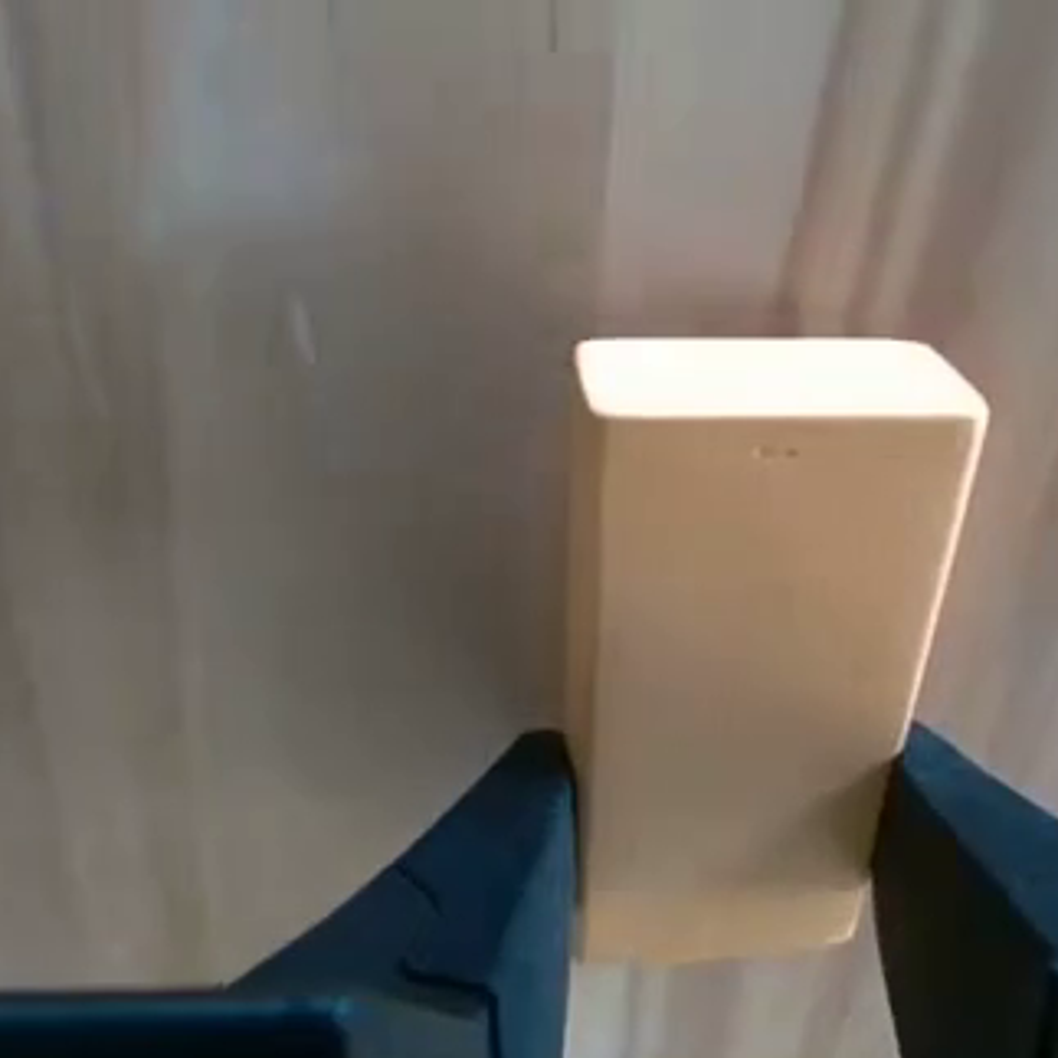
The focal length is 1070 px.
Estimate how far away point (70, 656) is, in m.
0.103
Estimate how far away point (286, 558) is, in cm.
10.1
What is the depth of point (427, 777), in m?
0.117
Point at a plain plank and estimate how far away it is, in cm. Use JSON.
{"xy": [771, 623], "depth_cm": 8.6}
